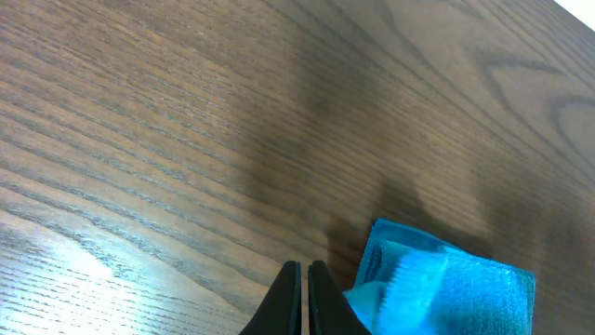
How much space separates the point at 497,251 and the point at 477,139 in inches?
3.83

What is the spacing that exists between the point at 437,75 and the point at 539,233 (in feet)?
0.562

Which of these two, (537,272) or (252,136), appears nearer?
(252,136)

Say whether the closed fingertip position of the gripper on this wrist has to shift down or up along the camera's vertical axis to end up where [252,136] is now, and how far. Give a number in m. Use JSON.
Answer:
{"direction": "up", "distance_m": 0.055}

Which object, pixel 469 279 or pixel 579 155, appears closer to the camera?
pixel 469 279

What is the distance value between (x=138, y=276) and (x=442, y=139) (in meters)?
0.236

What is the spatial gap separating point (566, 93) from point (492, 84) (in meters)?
0.094

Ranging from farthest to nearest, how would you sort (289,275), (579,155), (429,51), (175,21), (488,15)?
1. (579,155)
2. (488,15)
3. (429,51)
4. (175,21)
5. (289,275)

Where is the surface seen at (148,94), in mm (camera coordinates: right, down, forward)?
(-92, -44, 181)

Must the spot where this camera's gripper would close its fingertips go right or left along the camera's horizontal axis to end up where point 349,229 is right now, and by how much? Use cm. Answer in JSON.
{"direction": "right", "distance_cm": 3.6}

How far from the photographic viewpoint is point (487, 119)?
0.258 m

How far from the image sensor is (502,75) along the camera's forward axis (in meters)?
0.266

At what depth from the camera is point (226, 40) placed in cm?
19.7

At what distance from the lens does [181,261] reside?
182 mm

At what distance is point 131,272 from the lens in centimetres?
17.3

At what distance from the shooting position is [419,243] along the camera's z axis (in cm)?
21.8

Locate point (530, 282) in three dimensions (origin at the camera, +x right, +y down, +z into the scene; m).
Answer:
(0.168, 0.083, 0.217)

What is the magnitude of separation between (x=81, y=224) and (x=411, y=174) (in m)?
0.220

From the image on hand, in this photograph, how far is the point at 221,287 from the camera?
7.39 inches

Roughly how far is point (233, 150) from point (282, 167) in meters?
0.034

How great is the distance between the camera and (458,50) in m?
0.253

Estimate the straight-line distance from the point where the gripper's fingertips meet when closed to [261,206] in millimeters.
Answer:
106

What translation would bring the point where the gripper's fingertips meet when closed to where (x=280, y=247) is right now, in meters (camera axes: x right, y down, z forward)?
(-0.012, 0.019, 0.105)

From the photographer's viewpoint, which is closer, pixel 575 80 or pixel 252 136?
pixel 252 136

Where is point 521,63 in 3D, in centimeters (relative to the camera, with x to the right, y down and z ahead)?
(20.2, -9.6, 27.4)

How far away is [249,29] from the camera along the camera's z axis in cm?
20.2

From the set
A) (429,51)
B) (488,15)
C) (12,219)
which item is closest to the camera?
(12,219)
